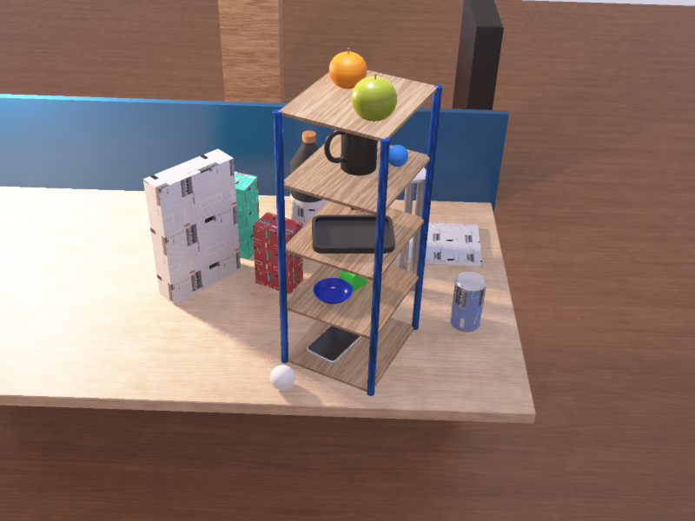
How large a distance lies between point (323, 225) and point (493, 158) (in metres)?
0.714

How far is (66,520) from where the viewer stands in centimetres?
235.6

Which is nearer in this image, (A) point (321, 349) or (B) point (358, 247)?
(B) point (358, 247)

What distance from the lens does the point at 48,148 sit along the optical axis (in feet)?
7.159

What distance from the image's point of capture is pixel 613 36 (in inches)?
211.71

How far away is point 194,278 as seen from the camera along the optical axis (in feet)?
6.190

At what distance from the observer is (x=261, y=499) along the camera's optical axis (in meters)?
2.429

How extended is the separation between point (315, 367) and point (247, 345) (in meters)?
0.164

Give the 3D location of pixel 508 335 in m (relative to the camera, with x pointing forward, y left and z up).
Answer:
(1.822, -0.351, -0.164)

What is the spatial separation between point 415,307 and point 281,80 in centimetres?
226.5

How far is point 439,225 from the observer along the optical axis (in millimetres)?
2135

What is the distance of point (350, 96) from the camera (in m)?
1.451

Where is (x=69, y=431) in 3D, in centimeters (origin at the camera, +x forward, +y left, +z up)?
(261.9, 87.1, -53.4)

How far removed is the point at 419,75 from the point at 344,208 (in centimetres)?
331.2

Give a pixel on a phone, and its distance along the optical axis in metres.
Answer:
(333, 344), 1.765 metres

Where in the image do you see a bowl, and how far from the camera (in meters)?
[332,290], 1.691 meters

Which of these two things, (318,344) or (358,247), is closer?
(358,247)

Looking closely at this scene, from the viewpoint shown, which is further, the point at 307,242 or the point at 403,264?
the point at 403,264

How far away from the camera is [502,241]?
11.492ft
